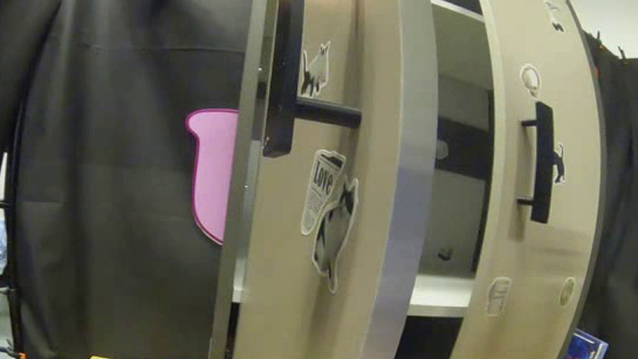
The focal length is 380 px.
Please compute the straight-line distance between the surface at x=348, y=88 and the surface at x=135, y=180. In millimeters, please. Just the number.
563
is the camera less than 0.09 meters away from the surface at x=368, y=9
no
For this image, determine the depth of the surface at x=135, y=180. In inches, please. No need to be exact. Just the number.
24
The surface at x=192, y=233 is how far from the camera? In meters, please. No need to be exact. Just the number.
0.64
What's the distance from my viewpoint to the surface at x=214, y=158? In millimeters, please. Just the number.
655
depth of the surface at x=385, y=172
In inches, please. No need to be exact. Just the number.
5
